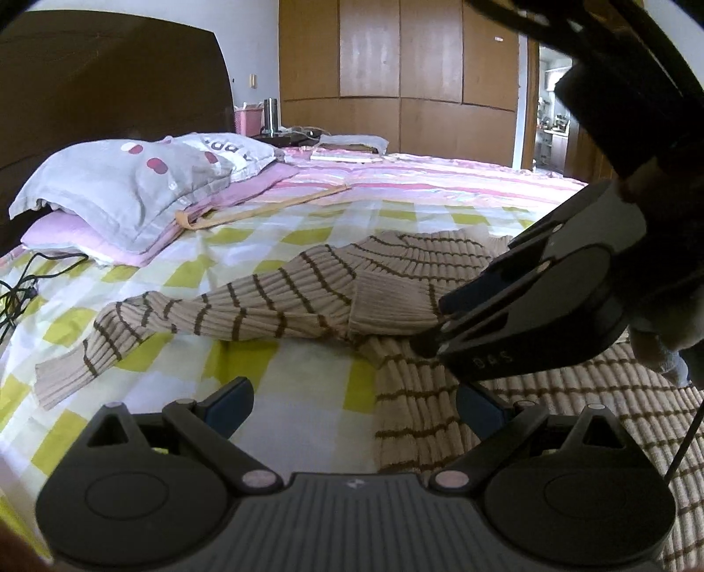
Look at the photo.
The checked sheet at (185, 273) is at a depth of 32.3 cm.
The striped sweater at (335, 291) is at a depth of 26.3 cm.
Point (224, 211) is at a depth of 53.0 cm.
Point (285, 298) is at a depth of 25.2 cm.
